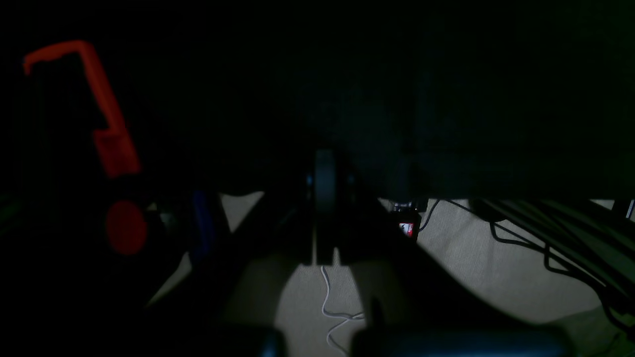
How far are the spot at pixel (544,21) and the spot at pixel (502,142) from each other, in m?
0.055
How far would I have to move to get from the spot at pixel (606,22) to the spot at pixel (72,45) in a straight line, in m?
0.226
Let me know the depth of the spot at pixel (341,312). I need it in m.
1.155
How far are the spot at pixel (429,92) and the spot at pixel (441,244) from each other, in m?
1.050
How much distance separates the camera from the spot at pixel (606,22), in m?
0.119
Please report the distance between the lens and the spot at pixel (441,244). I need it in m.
1.046
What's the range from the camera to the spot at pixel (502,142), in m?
0.135
